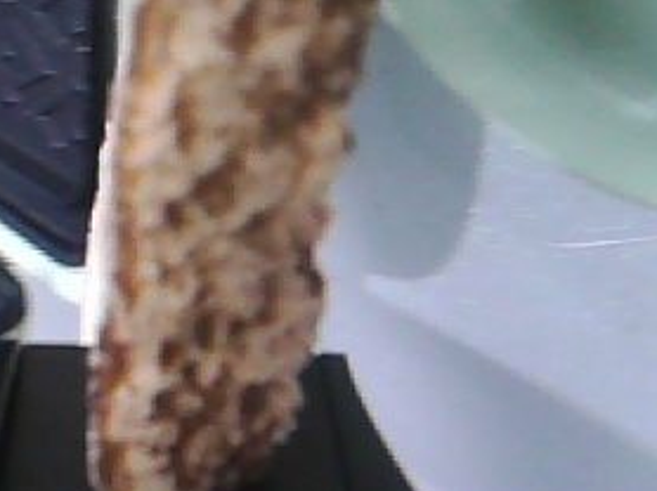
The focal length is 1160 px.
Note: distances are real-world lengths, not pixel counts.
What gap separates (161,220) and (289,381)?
0.059 ft

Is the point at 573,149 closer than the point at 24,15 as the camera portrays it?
Yes

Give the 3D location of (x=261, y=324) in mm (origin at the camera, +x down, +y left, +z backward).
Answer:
(5, 5, -81)

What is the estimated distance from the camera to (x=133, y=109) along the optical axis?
74 mm

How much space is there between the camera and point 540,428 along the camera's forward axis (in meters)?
0.25

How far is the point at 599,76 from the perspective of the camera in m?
0.21

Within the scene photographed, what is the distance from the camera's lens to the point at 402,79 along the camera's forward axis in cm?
25.2

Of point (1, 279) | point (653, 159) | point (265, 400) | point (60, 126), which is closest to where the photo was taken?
point (265, 400)

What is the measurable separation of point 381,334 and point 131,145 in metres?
0.20

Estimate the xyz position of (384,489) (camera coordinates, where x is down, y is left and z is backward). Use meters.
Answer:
(0.019, -0.004, -0.093)

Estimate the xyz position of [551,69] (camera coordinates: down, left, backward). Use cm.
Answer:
(-3.1, -3.9, -21.2)

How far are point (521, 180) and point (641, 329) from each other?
0.118 feet

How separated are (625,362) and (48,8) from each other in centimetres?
14.0

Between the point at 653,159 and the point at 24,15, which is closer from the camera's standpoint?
the point at 653,159

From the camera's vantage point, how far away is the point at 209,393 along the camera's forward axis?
83mm

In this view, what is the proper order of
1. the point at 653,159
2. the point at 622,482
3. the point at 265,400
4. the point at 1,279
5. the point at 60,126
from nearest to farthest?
the point at 265,400, the point at 653,159, the point at 622,482, the point at 60,126, the point at 1,279

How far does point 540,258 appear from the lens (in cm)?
23.7

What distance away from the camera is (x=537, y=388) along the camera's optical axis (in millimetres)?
244

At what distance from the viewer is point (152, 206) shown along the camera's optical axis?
0.245ft

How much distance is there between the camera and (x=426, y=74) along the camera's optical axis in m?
0.25
